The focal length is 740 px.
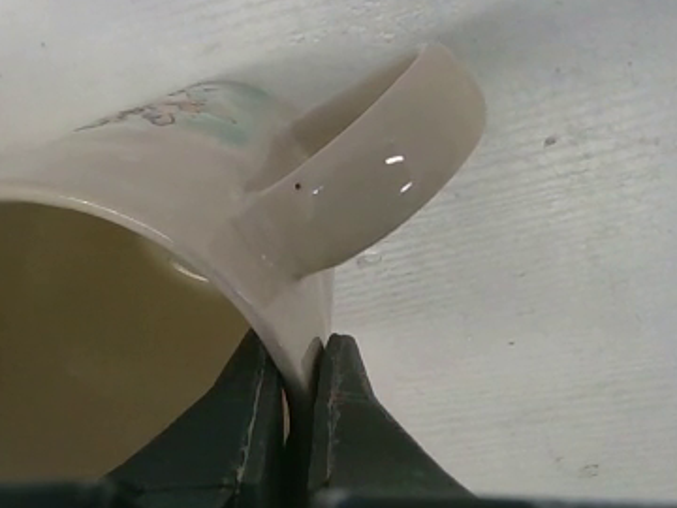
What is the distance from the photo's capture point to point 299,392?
0.350ft

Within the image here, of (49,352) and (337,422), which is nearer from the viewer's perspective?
(337,422)

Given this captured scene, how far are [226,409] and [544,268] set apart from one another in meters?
0.17

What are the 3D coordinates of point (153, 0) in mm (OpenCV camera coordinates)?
(-58, -79, 231)

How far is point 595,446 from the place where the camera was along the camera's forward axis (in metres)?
0.28

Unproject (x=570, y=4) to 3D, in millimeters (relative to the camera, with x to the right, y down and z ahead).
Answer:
(67, -72, 215)

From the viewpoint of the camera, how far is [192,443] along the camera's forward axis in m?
0.09

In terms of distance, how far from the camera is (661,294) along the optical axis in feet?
0.81

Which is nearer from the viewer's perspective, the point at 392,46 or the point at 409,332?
the point at 392,46

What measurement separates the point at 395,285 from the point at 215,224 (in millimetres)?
150

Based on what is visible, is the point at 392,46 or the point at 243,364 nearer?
the point at 243,364

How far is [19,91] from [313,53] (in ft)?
0.34

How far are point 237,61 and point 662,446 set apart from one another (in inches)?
8.02

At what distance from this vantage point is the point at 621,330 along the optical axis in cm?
25.4

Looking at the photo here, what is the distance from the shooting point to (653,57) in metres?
0.22

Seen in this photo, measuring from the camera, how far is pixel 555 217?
0.792ft

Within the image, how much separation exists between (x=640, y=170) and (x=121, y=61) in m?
0.17

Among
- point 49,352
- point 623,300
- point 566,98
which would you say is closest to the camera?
point 49,352

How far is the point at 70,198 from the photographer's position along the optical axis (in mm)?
106

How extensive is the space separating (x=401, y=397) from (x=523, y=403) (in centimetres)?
4.5

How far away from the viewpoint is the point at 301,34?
229 mm

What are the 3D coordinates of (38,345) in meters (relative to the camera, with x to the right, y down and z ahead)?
(-0.068, 0.021, 0.167)

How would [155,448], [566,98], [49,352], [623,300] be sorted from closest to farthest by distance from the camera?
[155,448]
[49,352]
[566,98]
[623,300]
